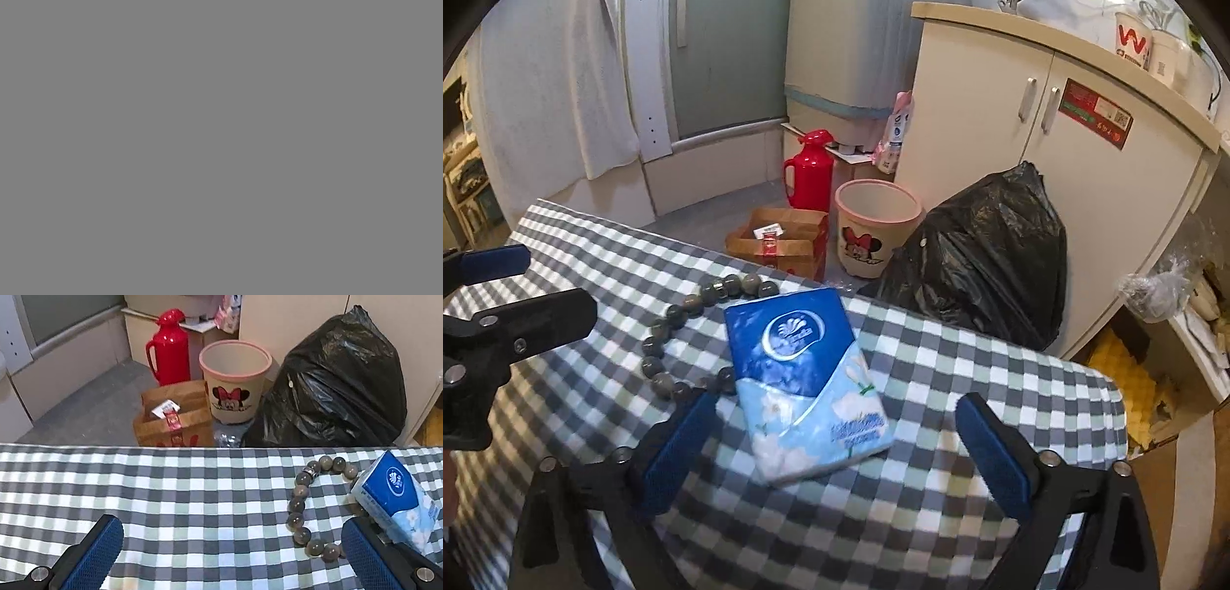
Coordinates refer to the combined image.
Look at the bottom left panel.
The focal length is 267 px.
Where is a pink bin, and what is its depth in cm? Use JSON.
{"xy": [234, 379], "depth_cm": 77.5}
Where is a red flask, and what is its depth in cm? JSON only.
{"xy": [169, 354], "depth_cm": 81.4}
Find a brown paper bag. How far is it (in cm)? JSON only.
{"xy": [173, 423], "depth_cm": 61.2}
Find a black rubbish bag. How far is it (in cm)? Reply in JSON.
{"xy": [337, 388], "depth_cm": 62.8}
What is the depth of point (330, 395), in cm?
63.9
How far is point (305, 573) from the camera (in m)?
0.153
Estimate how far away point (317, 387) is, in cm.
64.7
